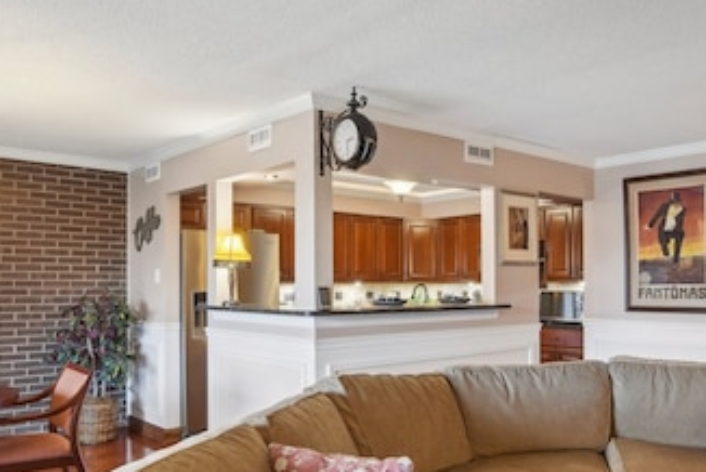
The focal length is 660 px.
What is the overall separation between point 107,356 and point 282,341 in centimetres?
232

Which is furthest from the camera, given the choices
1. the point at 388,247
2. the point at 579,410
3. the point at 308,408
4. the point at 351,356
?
the point at 388,247

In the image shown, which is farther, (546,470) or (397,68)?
(397,68)

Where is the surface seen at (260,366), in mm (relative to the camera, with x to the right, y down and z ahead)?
(-567, 843, 4313)

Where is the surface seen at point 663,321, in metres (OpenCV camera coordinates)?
(2.54, 0.70, 5.12)

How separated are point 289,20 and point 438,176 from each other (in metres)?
1.93

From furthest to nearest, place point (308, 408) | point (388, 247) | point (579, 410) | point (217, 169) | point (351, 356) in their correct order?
point (388, 247)
point (217, 169)
point (351, 356)
point (579, 410)
point (308, 408)

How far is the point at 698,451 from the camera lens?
2.74m

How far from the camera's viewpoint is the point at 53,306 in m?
5.82

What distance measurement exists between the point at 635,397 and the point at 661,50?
64.4 inches

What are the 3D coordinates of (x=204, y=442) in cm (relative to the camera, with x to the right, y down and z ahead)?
(-40, 57, 186)

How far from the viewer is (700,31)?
2.70 meters

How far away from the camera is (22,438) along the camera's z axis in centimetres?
365

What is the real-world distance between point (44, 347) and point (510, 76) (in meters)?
4.42

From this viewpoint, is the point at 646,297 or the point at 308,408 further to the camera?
the point at 646,297

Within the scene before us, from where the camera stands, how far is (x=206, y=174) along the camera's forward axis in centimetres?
505

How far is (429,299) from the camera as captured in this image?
24.4ft

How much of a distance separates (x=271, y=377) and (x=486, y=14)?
2.58 m

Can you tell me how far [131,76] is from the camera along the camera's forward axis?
3.66 m

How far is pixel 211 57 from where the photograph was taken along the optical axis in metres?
3.31

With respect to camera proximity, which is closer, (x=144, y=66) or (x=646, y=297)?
(x=144, y=66)

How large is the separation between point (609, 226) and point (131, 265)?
13.9ft

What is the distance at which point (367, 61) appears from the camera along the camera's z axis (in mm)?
3282
